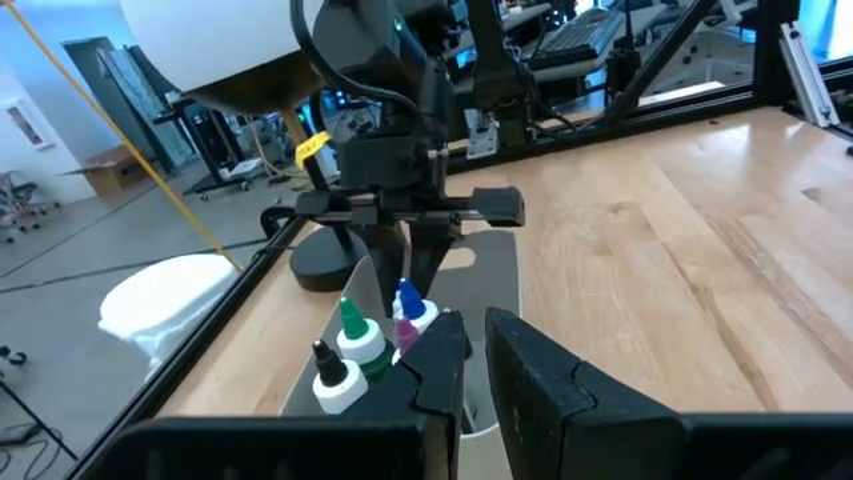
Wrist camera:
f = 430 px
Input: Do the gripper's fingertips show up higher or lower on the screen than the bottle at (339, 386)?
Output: In the picture, the gripper's fingertips appear higher than the bottle at (339, 386).
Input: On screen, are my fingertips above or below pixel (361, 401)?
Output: In the image, the fingertips are above pixel (361, 401).
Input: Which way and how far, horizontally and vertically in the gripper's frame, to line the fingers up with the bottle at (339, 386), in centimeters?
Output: Move the gripper 5.9 cm left and 9.5 cm down.
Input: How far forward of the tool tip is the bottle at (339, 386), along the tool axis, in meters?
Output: 0.095 m from the fingertips.
